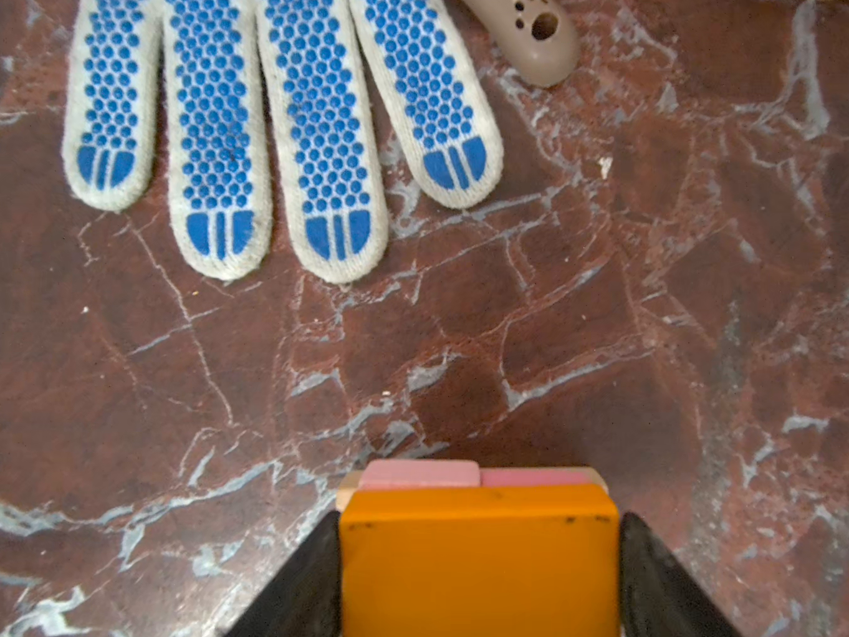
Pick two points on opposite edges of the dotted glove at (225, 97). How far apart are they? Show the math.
Actual size ≈ 12.5 cm
Edge pixels: (68, 97), (485, 97)
Size in pixels = 485 - 68 = 417 px
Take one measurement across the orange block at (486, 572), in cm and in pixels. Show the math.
Actual size ≈ 5.7 cm
Edge pixels: (341, 577), (617, 569)
Size in pixels = √((617 - 341)² + (577 - 569)²) = 276 px
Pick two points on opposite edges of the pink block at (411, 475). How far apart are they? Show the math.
Actual size ≈ 2.9 cm
Edge pixels: (361, 475), (479, 475)
Size in pixels = 479 - 361 = 118 px
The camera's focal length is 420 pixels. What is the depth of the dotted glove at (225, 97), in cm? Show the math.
Distance from the camera = focal length × actual size / size in pixels = 420 × 12.5 / 417 = 12.6 cm
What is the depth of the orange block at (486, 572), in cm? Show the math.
Distance from the camera = focal length × actual size / size in pixels = 420 × 5.7 / 276 = 8.7 cm
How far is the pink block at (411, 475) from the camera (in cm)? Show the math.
Distance from the camera = focal length × actual size / size in pixels = 420 × 2.9 / 118 = 10.3 cm
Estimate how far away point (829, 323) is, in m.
0.14
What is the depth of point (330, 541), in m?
0.09
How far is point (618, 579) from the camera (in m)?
0.09
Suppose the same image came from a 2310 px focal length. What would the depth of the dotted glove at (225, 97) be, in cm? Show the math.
Distance from the camera = focal length × actual size / size in pixels = 2310 × 12.5 / 417 = 69.2 cm
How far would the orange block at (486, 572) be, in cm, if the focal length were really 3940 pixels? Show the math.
Distance from the camera = focal length × actual size / size in pixels = 3940 × 5.7 / 276 = 81.4 cm
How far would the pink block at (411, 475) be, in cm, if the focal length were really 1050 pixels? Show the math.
Distance from the camera = focal length × actual size / size in pixels = 1050 × 2.9 / 118 = 25.8 cm
